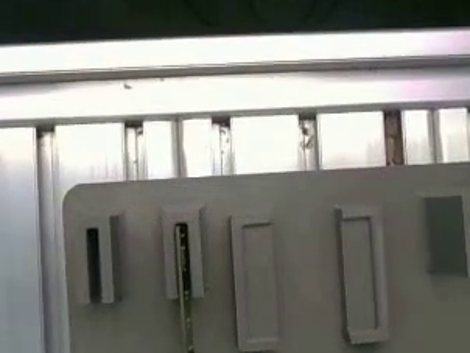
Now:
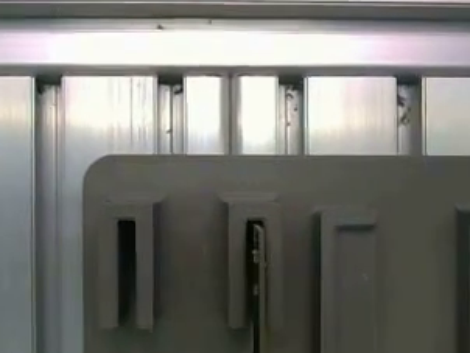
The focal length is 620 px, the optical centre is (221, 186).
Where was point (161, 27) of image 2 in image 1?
[126, 85]
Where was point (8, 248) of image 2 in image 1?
[20, 251]
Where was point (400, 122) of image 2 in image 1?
[306, 146]
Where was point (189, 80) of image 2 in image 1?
[147, 124]
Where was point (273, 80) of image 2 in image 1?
[207, 121]
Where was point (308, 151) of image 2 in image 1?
[235, 171]
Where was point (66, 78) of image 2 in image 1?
[57, 127]
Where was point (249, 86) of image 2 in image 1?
[190, 126]
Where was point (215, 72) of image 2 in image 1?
[166, 117]
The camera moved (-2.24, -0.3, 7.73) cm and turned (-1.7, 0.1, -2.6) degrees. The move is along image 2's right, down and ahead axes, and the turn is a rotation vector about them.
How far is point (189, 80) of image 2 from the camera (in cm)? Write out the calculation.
Same point in image 1: (147, 124)
Lens distortion: small
Corrected for the turn = (147, 124) rotated by (1.7, -0.1, 2.6) degrees = (149, 102)
Shift in x = 149 - 189 = -40 px
Pixels from centre = 149 - 221 = -72 px
Depth = (focal length * move right - pixels from centre * move ahead) / shift = (620 * (-2.24) - (-72) * 7.73) / (-40) = (-1388.8 - (-556.56)) / (-40) = -832.24 / (-40) = 20.8 cm
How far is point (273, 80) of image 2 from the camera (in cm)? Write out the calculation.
Same point in image 1: (207, 121)
Lens distortion: small
Corrected for the turn = (207, 121) rotated by (1.7, -0.1, 2.6) degrees = (209, 102)
Shift in x = 209 - 273 = -64 px
Pixels from centre = 209 - 221 = -12 px
Depth = (focal length * move right - pixels from centre * move ahead) / shift = (620 * (-2.24) - (-12) * 7.73) / (-64) = (-1388.8 - (-92.76)) / (-64) = -1296.04 / (-64) = 20.3 cm
